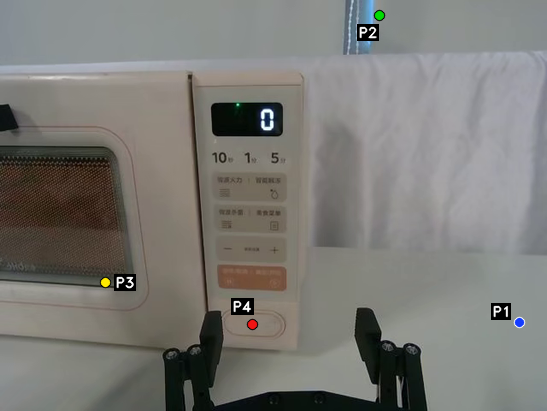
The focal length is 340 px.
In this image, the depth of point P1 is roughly 36.9cm.
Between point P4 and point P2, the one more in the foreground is point P4.
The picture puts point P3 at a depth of 30.9cm.
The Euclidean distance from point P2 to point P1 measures 63.5cm.
